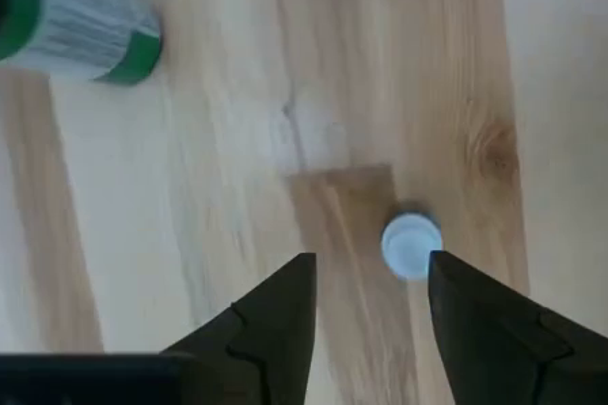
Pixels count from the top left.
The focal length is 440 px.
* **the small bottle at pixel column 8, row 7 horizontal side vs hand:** left
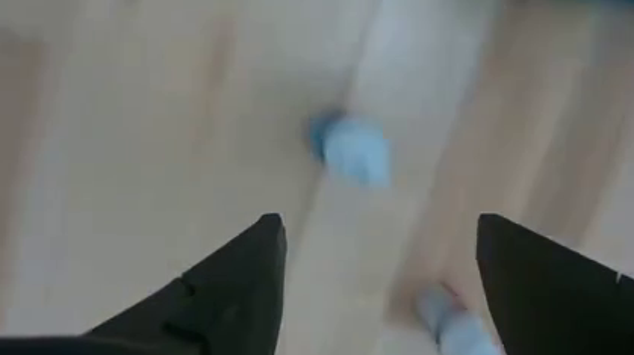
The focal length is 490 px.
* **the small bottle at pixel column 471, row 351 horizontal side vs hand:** right
